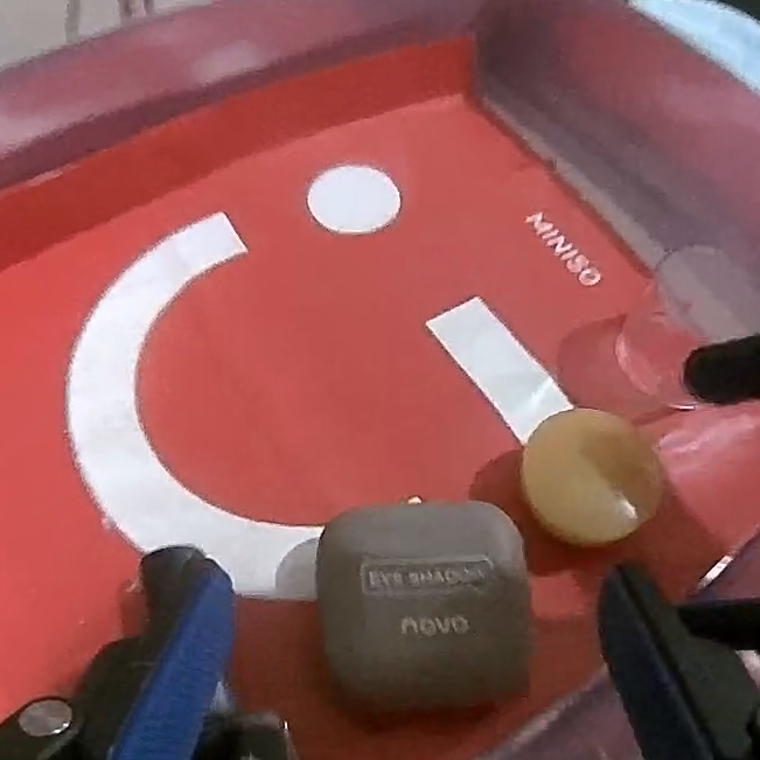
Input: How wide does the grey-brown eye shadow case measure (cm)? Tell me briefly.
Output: Around 4.8 centimetres, I'd say.
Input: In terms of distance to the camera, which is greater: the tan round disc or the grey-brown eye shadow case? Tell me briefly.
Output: That's the tan round disc.
